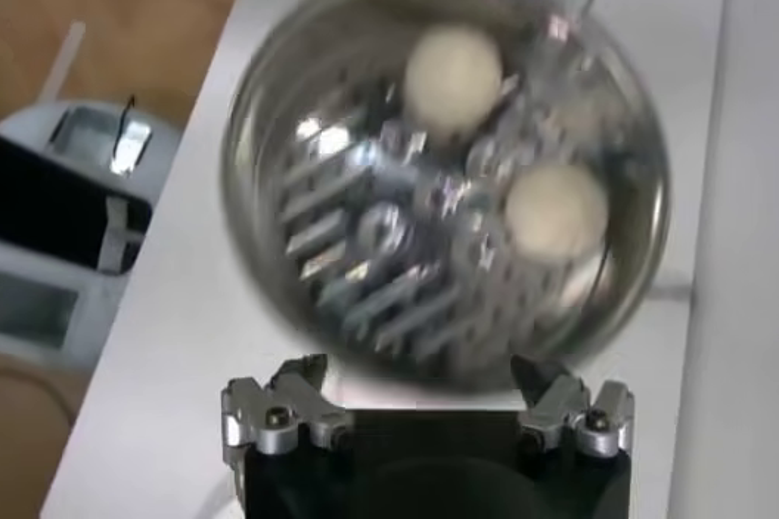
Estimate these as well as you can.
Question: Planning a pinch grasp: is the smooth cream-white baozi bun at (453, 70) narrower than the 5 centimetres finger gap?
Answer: No

